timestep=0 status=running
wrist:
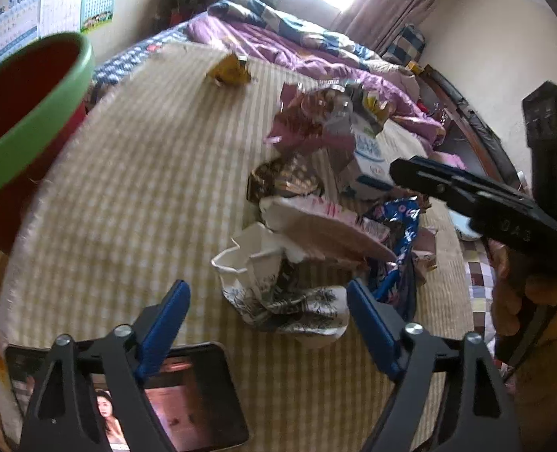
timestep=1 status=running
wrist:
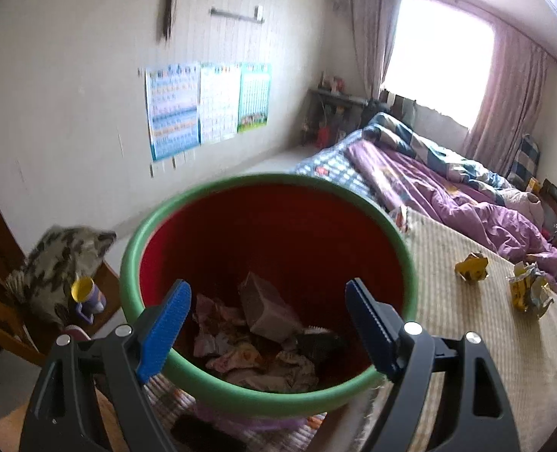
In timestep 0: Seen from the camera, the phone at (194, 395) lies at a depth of 10.0 cm.
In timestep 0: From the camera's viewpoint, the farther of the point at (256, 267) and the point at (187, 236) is the point at (187, 236).
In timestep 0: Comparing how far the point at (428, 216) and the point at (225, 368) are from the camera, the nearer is the point at (225, 368).
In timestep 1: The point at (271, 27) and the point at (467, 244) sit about 205.6 cm from each other.
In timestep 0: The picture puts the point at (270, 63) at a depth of 32.1 cm.
